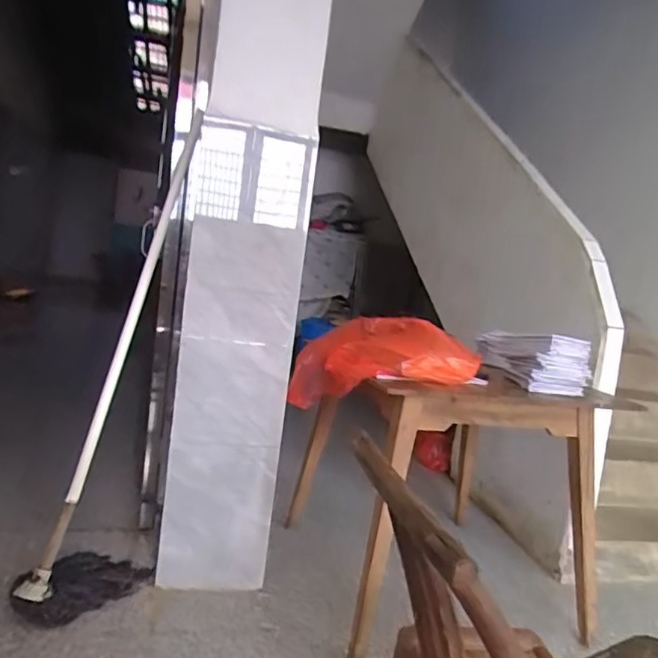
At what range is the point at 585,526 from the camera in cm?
139.1

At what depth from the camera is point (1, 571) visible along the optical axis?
4.565ft

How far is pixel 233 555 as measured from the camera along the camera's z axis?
4.636 feet

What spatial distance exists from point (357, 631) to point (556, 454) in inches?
31.34

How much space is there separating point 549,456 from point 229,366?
1.021 meters

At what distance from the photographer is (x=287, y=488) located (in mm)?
1882

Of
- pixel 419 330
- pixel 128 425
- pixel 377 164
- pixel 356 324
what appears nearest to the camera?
pixel 419 330

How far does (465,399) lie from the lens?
1300 millimetres

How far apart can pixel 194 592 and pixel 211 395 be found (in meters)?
0.498

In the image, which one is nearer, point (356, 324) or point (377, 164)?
point (356, 324)

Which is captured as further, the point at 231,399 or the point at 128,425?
the point at 128,425

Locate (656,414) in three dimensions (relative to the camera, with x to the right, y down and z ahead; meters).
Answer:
(1.395, 0.365, 2.375)

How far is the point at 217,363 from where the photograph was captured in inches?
52.32

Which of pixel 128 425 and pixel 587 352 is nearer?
pixel 587 352

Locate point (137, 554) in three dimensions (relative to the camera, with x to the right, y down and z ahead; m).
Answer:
(-0.540, 0.635, 1.568)

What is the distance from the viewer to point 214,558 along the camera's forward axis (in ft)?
4.608

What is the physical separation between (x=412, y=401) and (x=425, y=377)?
6.9 centimetres

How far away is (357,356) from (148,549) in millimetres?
856

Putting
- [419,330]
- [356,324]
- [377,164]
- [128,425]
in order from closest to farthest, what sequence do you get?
[419,330] → [356,324] → [128,425] → [377,164]

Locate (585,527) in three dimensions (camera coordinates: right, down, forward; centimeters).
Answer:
(64.3, 49.7, 139.4)

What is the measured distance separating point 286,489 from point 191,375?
0.721 m

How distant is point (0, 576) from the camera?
4.541 ft

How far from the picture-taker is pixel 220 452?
1388 millimetres
